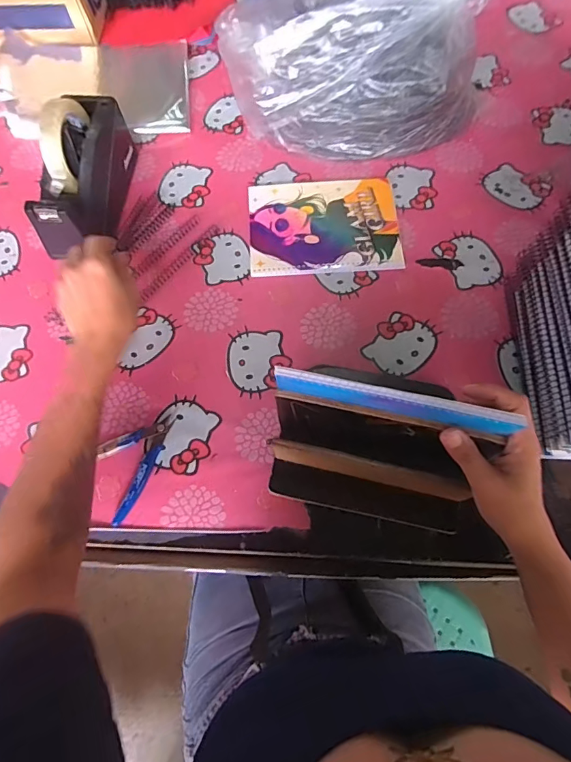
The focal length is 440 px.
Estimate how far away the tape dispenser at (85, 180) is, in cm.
56.6
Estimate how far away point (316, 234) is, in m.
0.586
